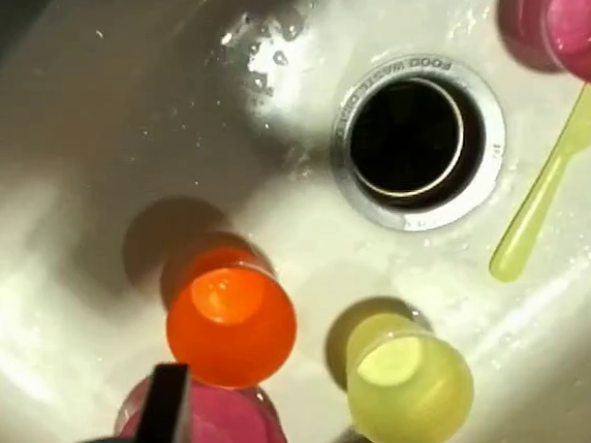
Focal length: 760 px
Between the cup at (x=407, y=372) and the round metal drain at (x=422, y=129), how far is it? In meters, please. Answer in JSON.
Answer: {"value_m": 0.159}
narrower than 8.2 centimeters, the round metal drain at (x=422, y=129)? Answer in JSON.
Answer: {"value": false}
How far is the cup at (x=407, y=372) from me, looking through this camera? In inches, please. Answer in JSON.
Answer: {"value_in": 19.6}
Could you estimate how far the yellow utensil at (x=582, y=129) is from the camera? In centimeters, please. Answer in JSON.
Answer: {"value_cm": 48.9}
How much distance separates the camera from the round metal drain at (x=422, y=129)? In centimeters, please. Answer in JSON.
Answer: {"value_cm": 49.3}
